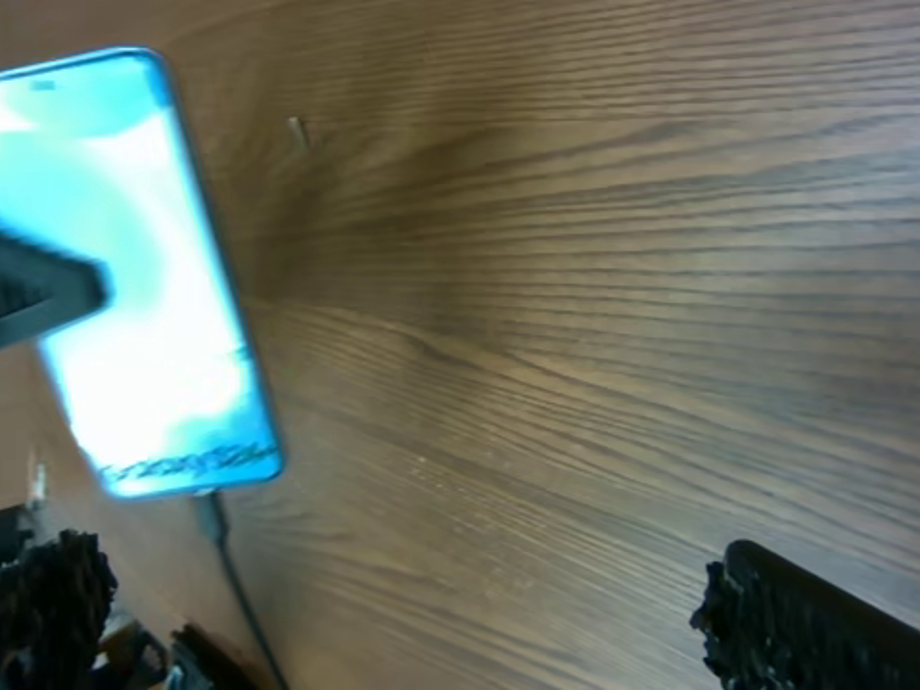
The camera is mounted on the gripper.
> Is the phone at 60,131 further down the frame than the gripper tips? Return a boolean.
False.
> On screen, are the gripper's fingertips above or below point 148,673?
Above.
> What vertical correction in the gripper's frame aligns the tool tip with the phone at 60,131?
5.1 cm up.
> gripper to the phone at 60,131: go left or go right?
Left.
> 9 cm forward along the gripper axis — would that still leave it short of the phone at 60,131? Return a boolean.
True
